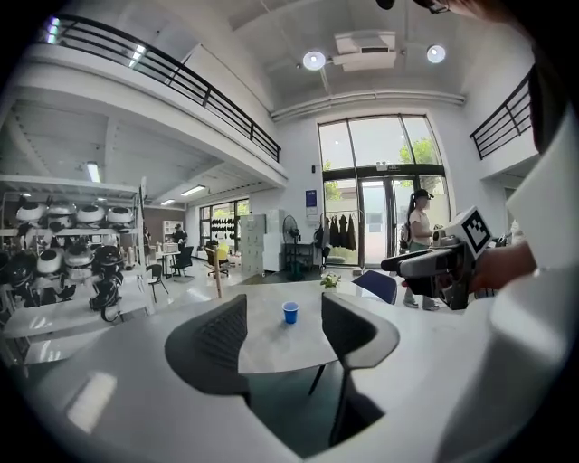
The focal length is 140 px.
how far pixel column 208, row 211 from the blue cup located at column 289, row 312
Measure in m. Return JSON.
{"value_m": 5.9}

So how far away from us is pixel column 187, row 272 in this picture, in m? Return JSON.
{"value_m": 3.9}

Estimate depth: pixel column 166, row 231. Measure in m. Return JSON.
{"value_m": 4.5}

Is the distance from the camera to the blue cup located at column 289, row 312 smaller than the distance from the camera to pixel column 308, row 312? Return JSON.
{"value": true}

Work out how far pixel column 208, row 211 is from the camera's viewpoint. Measure in m. Return JSON.
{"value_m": 5.3}

